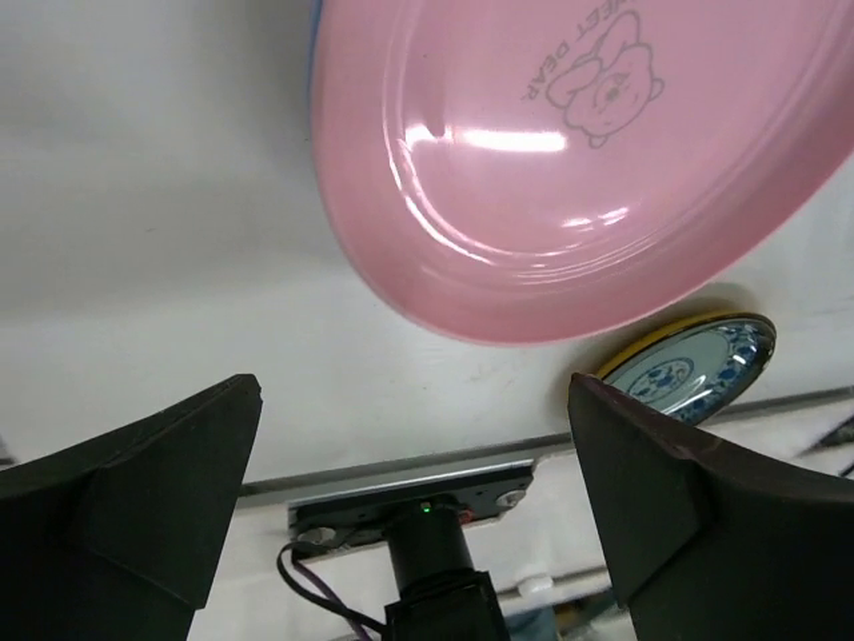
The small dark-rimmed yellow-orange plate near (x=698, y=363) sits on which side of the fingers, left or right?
right
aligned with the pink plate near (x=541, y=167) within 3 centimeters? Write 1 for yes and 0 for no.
0
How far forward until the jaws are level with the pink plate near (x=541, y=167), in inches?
3.7 inches
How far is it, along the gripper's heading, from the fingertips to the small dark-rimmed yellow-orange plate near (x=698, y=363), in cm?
13.0 centimeters
